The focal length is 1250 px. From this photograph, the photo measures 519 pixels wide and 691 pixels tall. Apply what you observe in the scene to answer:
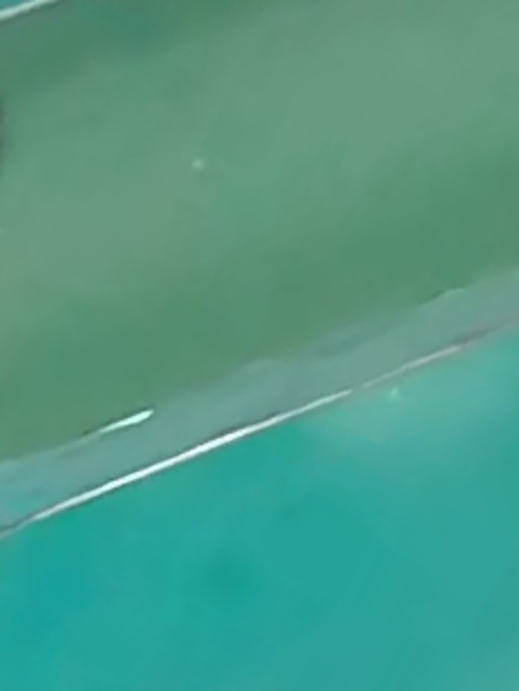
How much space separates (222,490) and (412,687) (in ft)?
0.49

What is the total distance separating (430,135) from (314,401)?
0.842ft

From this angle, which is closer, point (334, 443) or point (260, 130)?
point (334, 443)

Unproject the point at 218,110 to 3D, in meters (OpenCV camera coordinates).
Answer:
(-0.027, -0.157, 0.881)

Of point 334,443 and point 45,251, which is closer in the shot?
point 334,443

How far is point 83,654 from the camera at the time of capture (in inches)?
24.98

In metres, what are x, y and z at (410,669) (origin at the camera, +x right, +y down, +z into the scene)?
(0.081, 0.174, 0.652)

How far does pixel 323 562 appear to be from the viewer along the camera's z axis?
669 mm

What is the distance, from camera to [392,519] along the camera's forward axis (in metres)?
0.68

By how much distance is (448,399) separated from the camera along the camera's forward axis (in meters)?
0.72

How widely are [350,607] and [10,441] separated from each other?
239 mm

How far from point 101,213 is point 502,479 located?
1.031ft

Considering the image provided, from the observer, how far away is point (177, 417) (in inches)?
28.14

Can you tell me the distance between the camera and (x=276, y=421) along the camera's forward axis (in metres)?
0.71

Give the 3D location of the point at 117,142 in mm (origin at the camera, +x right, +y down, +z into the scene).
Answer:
(-93, -133, 861)

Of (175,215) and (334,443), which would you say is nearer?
(334,443)

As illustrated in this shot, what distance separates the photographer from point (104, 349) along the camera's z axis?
774mm

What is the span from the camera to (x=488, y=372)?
726 mm

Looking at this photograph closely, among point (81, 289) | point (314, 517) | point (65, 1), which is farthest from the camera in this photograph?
point (65, 1)

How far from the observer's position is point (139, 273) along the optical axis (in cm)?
79.8

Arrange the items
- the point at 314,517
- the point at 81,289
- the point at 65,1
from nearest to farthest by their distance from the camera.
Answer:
the point at 314,517
the point at 81,289
the point at 65,1

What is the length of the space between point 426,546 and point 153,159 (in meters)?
0.33

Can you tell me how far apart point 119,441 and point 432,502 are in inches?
7.05
